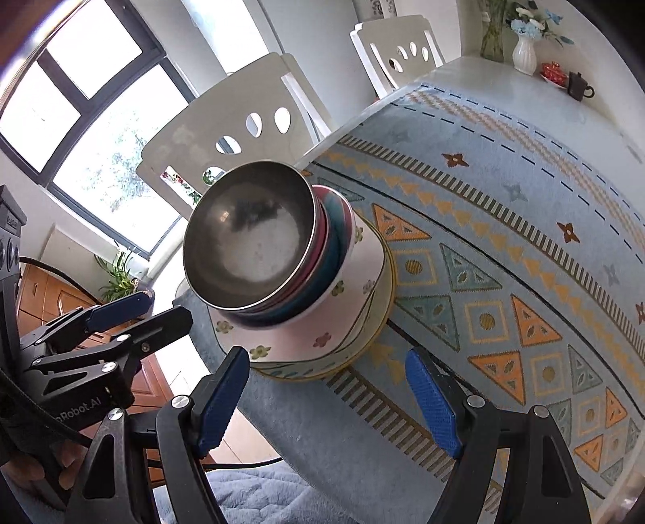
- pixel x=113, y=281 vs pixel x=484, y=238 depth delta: 33.8 in
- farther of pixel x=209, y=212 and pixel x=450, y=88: pixel x=450, y=88
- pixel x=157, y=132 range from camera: 10.2 in
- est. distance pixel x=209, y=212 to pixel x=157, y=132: 10.0 in
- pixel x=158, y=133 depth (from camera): 10.2 in
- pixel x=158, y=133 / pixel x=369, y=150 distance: 12.8 in
